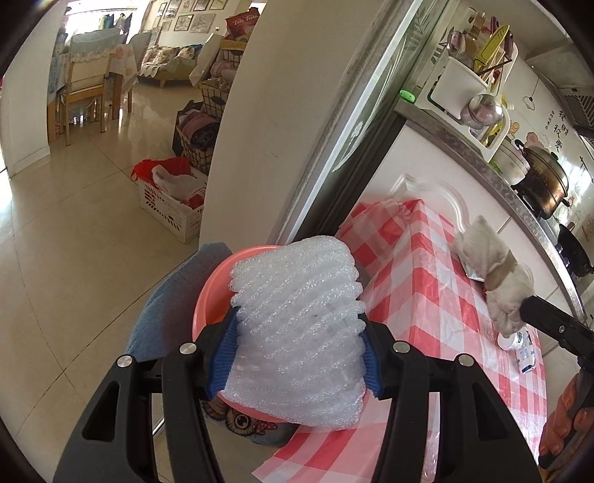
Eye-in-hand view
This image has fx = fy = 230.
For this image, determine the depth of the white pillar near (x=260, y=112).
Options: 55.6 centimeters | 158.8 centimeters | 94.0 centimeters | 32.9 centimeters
32.9 centimeters
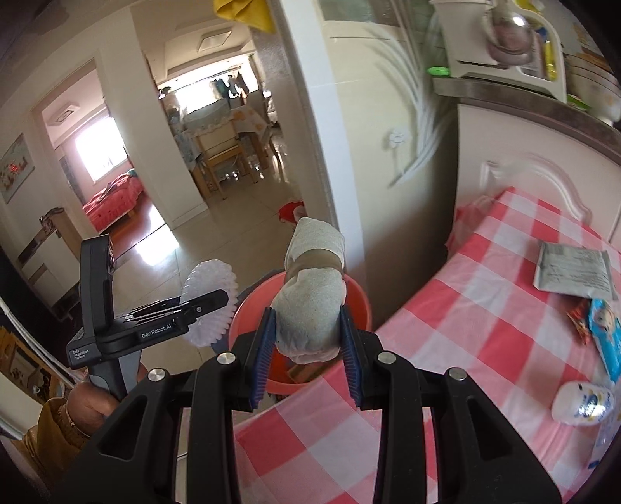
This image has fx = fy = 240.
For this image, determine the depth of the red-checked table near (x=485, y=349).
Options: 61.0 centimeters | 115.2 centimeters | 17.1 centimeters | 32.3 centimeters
17.1 centimeters
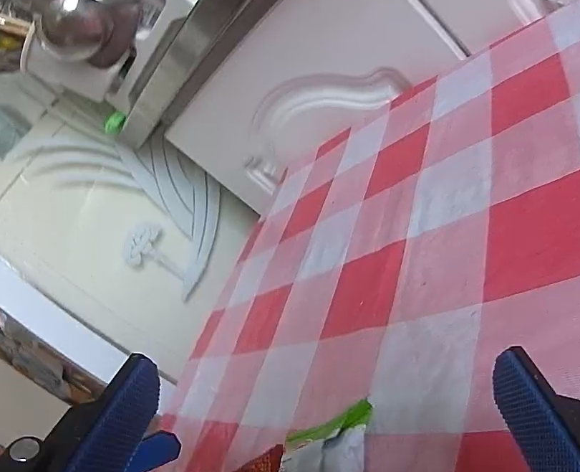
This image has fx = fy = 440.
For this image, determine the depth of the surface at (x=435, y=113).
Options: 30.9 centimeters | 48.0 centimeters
30.9 centimeters
